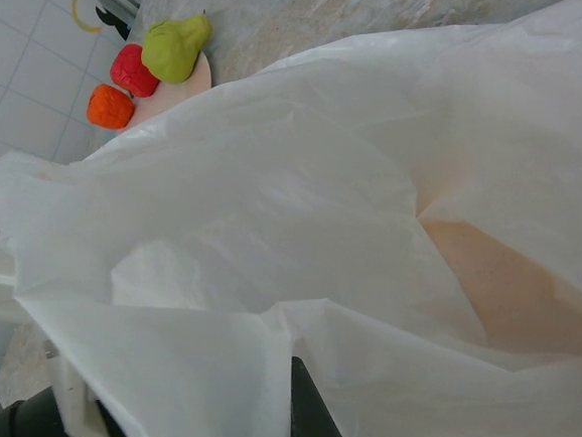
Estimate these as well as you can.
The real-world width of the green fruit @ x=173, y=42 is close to 5.8cm.
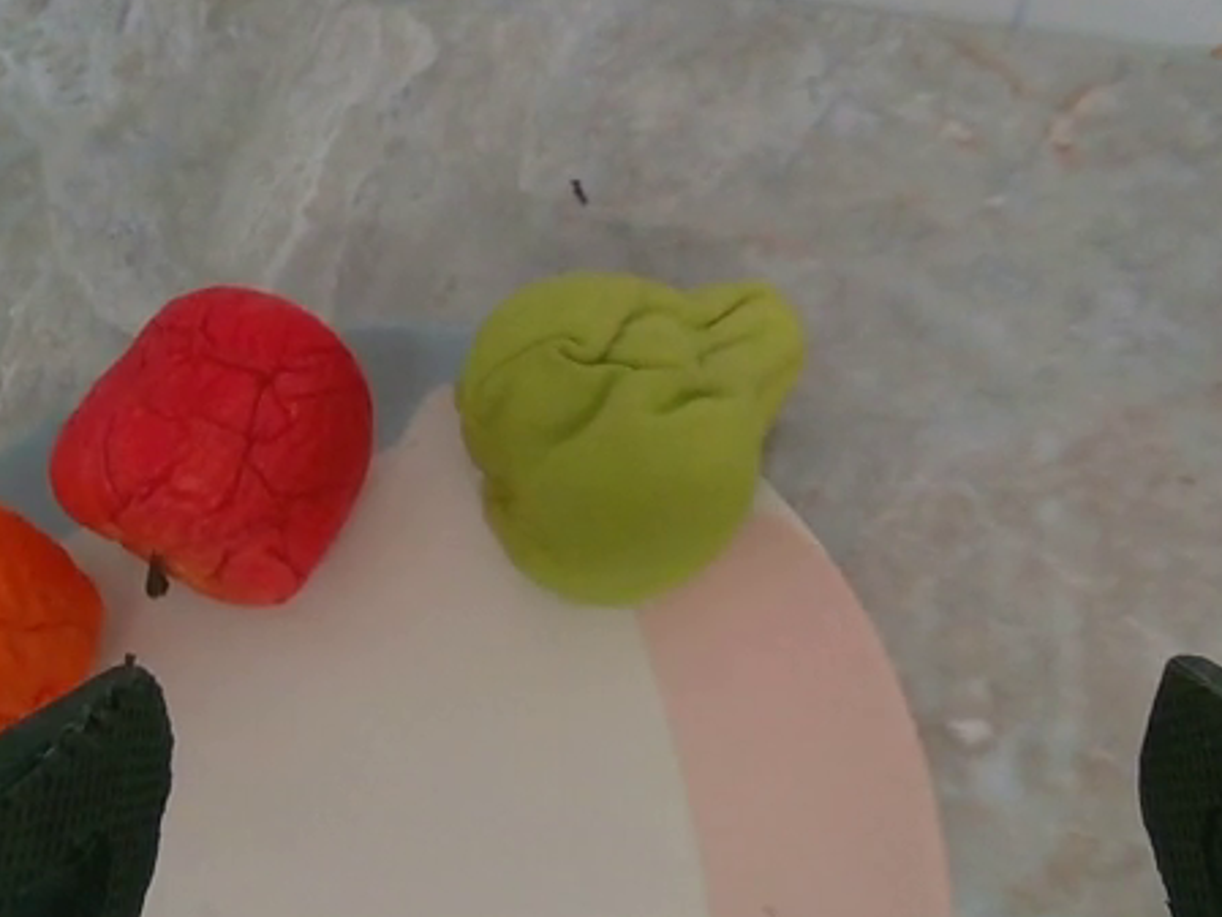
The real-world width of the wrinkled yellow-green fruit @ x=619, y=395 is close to 5.9cm.
